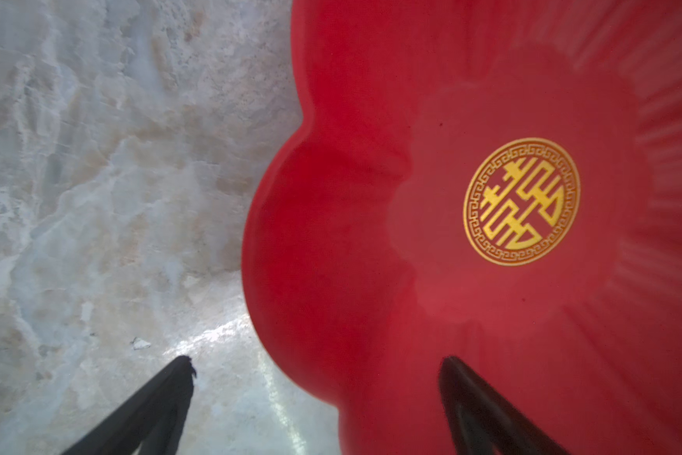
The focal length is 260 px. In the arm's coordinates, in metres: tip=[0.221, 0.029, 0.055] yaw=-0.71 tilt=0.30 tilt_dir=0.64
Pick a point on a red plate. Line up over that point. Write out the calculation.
Red plate: at (367, 190)
Spot straight below the gripper: (317, 308)
Error right in the picture ≈ 0.022 m
Error up in the picture ≈ 0.059 m
Picture right, in the arm's axes = (cos(yaw), sin(yaw)) = (cos(-0.71), sin(-0.71)) = (0.758, -0.652)
Picture up, in the arm's axes = (-sin(yaw), cos(yaw)) = (0.652, 0.758)
Move = error right × picture right + error up × picture up = 0.022 × (0.758, -0.652) + 0.059 × (0.652, 0.758) = (0.055, 0.030) m
New position = tip + move = (0.221, 0.029) + (0.055, 0.030) = (0.276, 0.059) m
Length of the move = √(0.055² + 0.030²) = 0.063 m
Lined up to begin with (within 0.02 m)? 0.063 ≥ 0.02, so no
